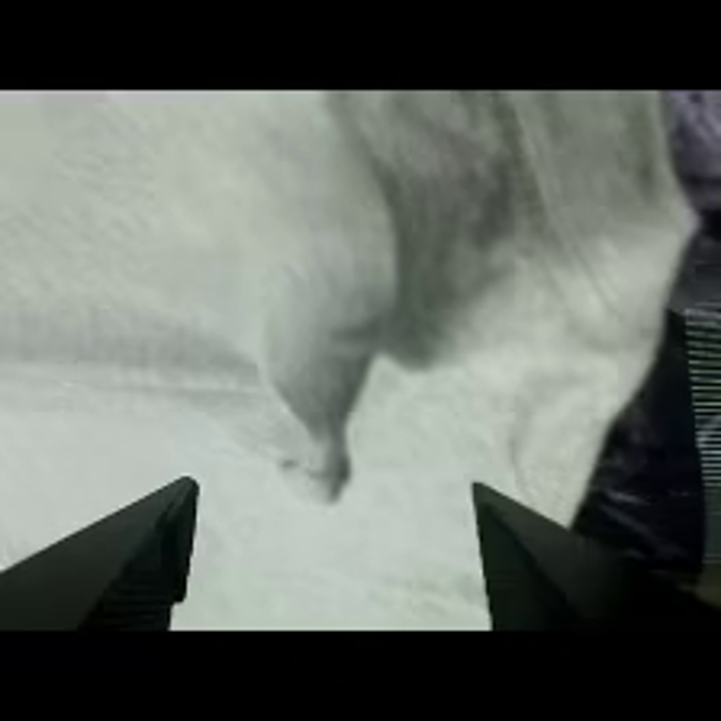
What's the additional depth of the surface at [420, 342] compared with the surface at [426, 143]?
0.053 metres.
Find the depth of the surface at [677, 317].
0.201 metres.
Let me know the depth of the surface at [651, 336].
0.208 metres.
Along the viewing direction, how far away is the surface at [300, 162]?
0.197 metres.
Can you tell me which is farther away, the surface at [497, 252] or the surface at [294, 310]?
The surface at [294, 310].
